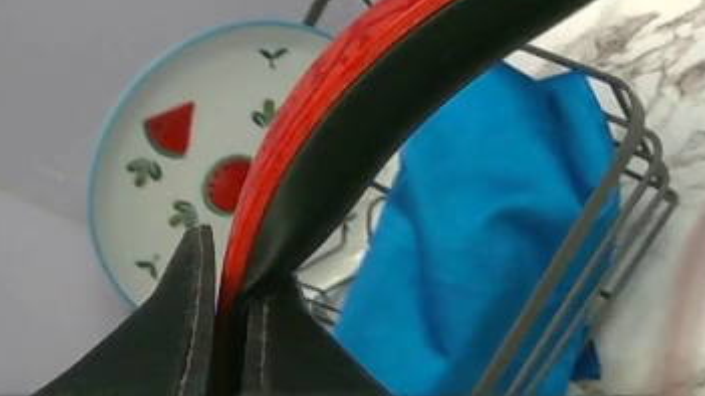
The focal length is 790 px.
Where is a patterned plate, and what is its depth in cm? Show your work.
Location: (179, 143)
Opposite edges: (117, 287), (247, 22)
Span in the image = √((247 − 117)² + (287 − 22)²) = 295 px
True span ≈ 17.4 cm
Depth = focal length × true span / span in the image = 790 × 17.4 / 295 = 46.6 cm
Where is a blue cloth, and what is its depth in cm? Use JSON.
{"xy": [501, 169], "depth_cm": 35.8}
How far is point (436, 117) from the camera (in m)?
0.38
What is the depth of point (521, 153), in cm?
35.8
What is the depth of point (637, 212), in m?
0.44
